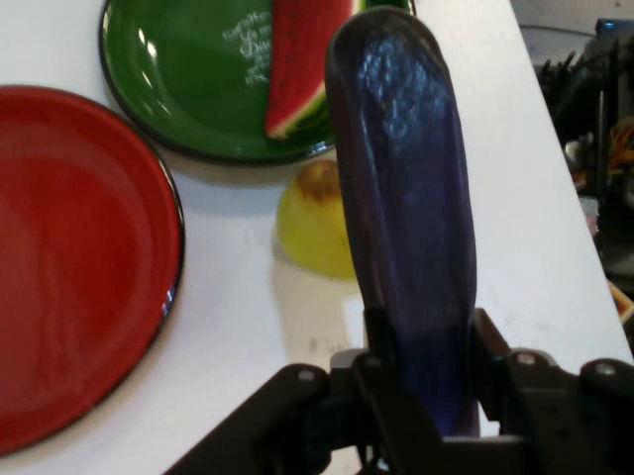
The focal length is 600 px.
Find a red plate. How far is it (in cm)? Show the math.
Position in the image: (79, 257)
Edges: (92, 101), (92, 408)
Apparent size = 408 − 101 = 307 px
True size ≈ 19.8 cm
Distance = focal length × true size ÷ apparent size = 600 × 19.8 ÷ 307 = 38.7 cm
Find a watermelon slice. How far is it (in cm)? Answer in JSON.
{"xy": [296, 69], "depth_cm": 41.4}
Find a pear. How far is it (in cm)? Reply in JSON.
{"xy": [312, 223], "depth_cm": 33.2}
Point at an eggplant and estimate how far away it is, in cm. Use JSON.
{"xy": [405, 199], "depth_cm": 15.9}
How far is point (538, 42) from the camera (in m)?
1.11
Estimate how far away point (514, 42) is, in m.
0.46
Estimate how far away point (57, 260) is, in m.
0.39
